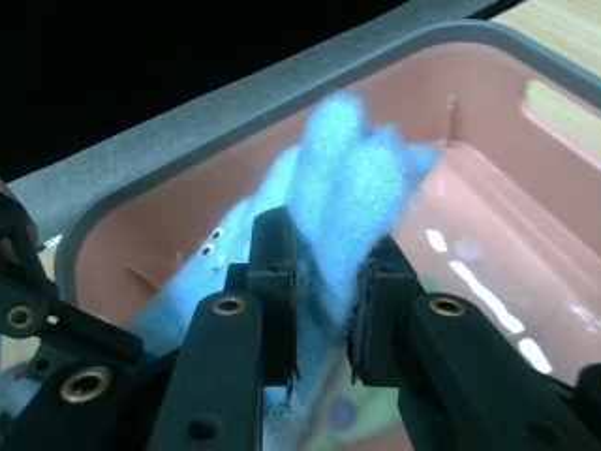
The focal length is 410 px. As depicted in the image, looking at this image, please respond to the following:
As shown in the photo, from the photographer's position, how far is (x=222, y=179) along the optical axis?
0.244 m

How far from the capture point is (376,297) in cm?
7.6

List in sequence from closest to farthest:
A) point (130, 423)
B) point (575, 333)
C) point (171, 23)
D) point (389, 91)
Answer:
point (130, 423)
point (575, 333)
point (389, 91)
point (171, 23)

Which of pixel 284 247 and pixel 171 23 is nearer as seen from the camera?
pixel 284 247

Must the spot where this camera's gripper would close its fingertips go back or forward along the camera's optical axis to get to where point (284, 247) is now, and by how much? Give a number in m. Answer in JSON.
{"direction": "back", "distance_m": 0.030}

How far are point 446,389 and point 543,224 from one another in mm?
230

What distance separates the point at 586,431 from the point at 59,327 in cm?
10.5

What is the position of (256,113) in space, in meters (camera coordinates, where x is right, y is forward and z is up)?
(-0.025, 0.228, 0.063)

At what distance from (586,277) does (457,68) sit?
0.449 feet

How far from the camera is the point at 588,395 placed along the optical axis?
0.055 m

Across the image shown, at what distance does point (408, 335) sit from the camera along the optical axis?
73 millimetres

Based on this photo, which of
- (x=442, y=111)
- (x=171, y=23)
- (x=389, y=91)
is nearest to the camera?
(x=389, y=91)

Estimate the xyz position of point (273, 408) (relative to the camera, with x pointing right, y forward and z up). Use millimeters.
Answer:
(-6, 87, -39)

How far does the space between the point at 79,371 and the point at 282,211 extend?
5.6cm

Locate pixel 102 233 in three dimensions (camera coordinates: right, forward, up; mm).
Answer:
(-114, 227, -5)

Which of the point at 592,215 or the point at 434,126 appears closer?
the point at 592,215

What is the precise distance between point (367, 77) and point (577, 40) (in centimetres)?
20.3

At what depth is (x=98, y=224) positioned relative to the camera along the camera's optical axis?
0.733 ft

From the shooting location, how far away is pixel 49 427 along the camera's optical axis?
0.046 meters

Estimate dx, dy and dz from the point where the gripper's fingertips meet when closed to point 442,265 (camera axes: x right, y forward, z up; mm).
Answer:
(83, 137, -18)

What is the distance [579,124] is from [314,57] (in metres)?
0.220

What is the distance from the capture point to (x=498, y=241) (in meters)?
0.251

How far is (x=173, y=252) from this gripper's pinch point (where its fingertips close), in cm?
17.8

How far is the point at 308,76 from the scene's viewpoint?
371 mm

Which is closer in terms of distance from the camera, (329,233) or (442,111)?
(329,233)

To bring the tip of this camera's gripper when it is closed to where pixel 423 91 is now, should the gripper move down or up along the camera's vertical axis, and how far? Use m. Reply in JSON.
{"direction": "up", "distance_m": 0.091}

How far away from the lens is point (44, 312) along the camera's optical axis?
3.65 inches
